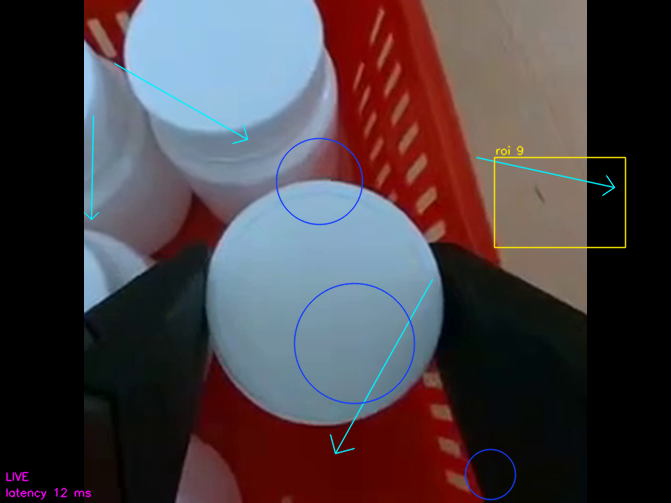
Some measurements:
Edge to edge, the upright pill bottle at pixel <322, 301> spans 33 mm.
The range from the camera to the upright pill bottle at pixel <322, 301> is 89 mm.
